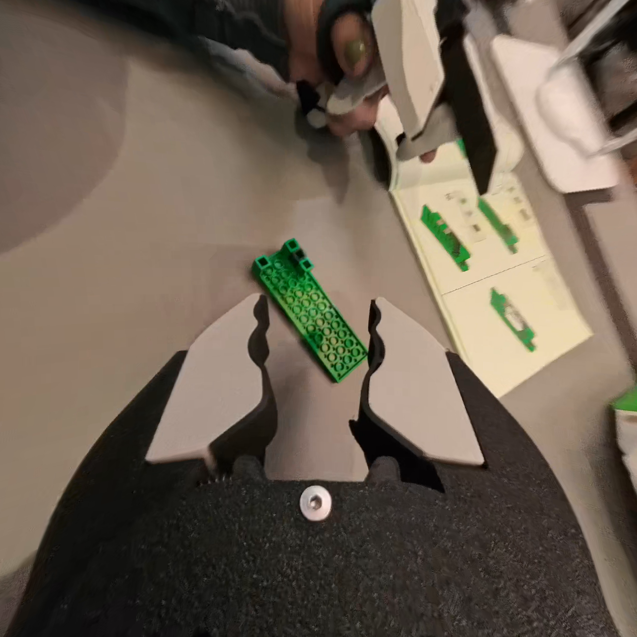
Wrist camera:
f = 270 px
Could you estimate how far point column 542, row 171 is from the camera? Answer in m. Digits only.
0.33
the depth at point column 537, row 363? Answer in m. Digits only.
0.25
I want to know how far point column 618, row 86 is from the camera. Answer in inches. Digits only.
89
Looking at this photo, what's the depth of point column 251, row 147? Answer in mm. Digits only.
199
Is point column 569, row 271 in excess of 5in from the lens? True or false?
true
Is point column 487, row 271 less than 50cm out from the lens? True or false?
true
